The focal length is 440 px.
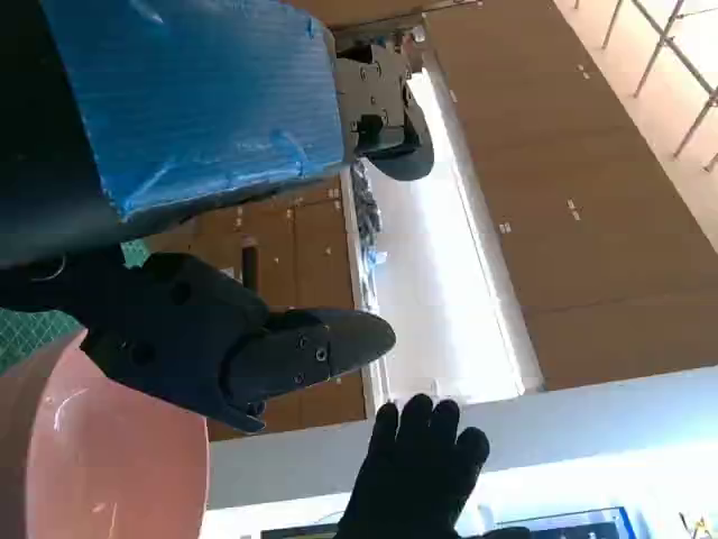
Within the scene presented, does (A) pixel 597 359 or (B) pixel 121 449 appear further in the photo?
(A) pixel 597 359

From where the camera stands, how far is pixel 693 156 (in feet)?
9.049

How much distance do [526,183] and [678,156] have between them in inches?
52.95

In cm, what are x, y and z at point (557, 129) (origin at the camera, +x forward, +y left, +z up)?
(237.5, -108.3, 77.5)

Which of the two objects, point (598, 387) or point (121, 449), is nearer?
point (121, 449)

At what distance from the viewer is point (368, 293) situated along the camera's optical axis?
2.184 m

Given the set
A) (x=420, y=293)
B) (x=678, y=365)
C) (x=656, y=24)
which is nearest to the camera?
(x=678, y=365)

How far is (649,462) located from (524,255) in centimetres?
115.8

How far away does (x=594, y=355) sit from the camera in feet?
5.725

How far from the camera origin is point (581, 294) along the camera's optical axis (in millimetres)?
1880

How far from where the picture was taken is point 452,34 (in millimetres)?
2953

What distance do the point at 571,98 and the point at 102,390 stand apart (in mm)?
2790

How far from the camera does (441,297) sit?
7.548 ft

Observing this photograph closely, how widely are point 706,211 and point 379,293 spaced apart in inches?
79.28

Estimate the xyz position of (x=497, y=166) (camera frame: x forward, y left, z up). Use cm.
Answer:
(231.1, -73.7, 55.6)

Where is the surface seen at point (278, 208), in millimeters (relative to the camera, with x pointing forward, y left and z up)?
(2311, 413, 336)

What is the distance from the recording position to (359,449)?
38.43 inches

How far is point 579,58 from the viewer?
103.59 inches

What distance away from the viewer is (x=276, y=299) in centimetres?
204.6

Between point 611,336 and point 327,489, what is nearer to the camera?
point 327,489

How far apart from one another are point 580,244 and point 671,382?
1136 millimetres

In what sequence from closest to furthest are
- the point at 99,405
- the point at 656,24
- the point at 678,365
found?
the point at 99,405
the point at 678,365
the point at 656,24

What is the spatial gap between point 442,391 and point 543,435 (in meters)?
1.127
